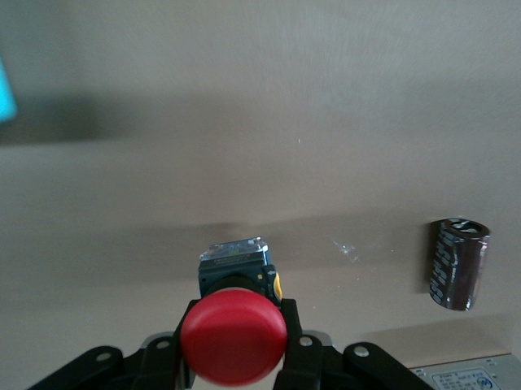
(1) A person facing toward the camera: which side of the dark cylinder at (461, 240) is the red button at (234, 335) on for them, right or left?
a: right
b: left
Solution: a
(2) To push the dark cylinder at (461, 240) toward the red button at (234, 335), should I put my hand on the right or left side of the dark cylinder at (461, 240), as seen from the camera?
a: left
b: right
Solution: b
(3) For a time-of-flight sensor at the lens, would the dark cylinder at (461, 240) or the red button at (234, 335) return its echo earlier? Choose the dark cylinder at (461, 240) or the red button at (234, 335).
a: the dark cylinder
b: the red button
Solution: b
